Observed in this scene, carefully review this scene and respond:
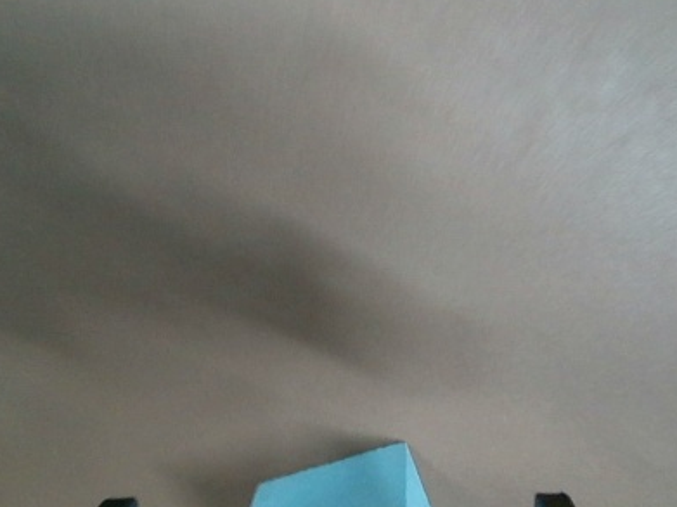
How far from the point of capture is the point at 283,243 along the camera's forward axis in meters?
0.230

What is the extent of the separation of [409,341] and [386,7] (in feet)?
0.366

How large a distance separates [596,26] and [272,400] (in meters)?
0.167

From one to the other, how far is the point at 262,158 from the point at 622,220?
0.400ft

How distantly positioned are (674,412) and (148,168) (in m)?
0.204

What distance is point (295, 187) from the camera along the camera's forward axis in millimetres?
225

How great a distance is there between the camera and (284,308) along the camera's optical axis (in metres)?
0.236

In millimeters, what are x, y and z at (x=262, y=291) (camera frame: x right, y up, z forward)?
(-26, -13, 235)

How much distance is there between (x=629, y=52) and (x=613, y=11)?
0.014m

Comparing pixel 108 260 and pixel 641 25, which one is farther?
pixel 108 260

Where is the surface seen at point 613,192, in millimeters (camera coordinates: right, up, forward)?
(91, 20, 217)

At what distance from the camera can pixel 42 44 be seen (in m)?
0.221

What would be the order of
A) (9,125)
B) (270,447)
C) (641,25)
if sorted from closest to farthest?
1. (641,25)
2. (9,125)
3. (270,447)

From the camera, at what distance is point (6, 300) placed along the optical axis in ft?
0.798

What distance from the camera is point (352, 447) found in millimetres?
247

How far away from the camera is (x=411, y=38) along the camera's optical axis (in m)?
0.211

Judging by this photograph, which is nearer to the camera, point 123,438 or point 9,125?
point 9,125

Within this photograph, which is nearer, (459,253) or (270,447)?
(459,253)

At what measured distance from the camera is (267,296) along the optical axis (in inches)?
9.26

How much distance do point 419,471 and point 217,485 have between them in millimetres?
77

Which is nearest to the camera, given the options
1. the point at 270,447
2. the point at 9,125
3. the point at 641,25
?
the point at 641,25

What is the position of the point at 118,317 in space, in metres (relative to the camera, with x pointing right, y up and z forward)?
(-0.077, -0.023, 0.241)

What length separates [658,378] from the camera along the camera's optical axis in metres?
0.230
